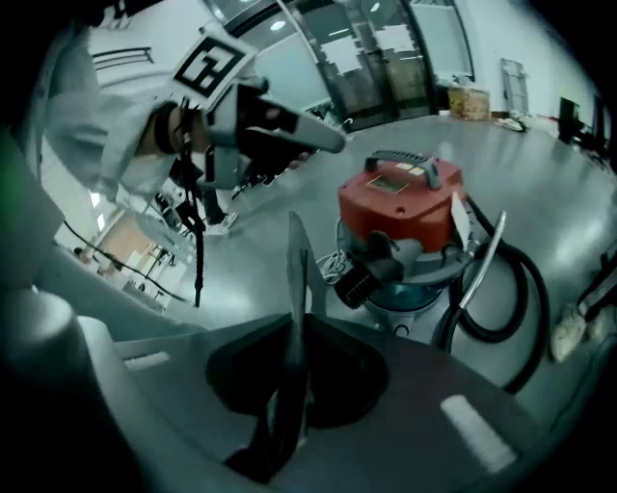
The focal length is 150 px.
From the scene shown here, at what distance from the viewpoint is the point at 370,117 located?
1.839 meters

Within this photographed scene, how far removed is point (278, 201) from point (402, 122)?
2.312 meters

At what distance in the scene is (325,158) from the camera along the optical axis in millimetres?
1735

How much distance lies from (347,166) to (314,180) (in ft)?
1.193

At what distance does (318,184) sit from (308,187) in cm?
10.4

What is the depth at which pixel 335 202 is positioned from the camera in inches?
40.83

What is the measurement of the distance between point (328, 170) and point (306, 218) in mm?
709

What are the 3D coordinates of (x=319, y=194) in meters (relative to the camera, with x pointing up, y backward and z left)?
(0.416, -1.222, -0.115)

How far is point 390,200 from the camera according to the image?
0.193 m

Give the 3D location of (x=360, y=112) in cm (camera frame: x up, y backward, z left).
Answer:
(209.6, -180.3, -86.7)

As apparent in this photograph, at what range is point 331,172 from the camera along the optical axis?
1387mm

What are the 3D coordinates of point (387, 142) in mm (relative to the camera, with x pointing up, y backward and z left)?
(1146, -1348, -924)

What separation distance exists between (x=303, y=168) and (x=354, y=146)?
2.372 ft

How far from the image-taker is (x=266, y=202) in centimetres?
164.9

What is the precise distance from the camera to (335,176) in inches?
51.01

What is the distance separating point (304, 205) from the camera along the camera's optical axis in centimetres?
121.7

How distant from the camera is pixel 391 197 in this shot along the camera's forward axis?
0.641 feet
